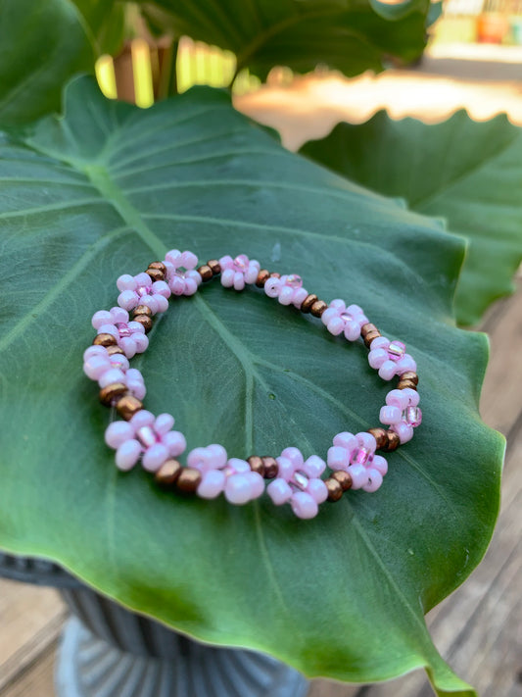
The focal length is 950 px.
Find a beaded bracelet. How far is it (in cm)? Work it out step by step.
Location: (215, 459)
Endpoints: (95, 341), (406, 441)
Span in pixels = √((406 − 95)² + (441 − 341)²) = 327 px
Physical span ≈ 5.8 cm
Distance = focal length × physical span ÷ span in pixels = 950 × 5.8 ÷ 327 = 16.9 cm
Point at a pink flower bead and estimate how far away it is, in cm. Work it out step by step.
Location: (144, 440)
Endpoints: (106, 442), (184, 439)
Span in pixels = √((184 − 106)² + (442 − 439)²) = 78 px
Physical span ≈ 1.3 cm
Distance = focal length × physical span ÷ span in pixels = 950 × 1.3 ÷ 78 = 15.8 cm
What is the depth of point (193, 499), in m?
0.157
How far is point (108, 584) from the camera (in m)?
0.146
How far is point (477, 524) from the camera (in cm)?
16.7
